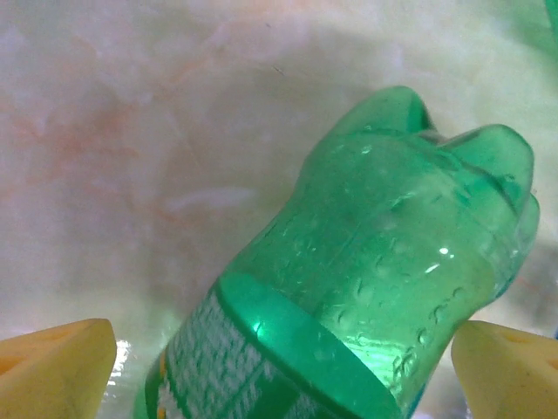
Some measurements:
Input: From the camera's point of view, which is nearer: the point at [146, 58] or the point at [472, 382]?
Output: point at [472, 382]
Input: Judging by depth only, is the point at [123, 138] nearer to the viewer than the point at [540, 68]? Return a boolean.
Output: True
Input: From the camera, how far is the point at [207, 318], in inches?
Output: 3.0
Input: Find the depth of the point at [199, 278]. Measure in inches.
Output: 4.7
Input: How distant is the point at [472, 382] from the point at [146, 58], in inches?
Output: 5.2
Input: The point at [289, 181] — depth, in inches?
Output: 4.8
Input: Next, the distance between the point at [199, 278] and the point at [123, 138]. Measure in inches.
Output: 2.1
